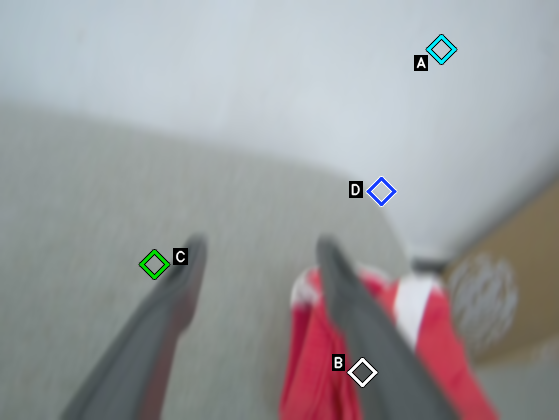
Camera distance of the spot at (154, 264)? The distance from the camera to the spot at (154, 264) is 20.2 centimetres.
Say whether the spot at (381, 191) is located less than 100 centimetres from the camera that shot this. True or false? true
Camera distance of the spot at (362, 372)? Measured from the camera, the spot at (362, 372) is 6.6 centimetres away.
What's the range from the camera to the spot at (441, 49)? From the lens, the spot at (441, 49) is about 44.3 centimetres away.
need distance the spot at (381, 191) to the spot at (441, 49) Going straight from the spot at (381, 191) to the spot at (441, 49) covers 26.8 centimetres.
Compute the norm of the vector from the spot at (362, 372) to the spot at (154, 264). Between the spot at (362, 372) and the spot at (154, 264), the distance is 17.6 centimetres.
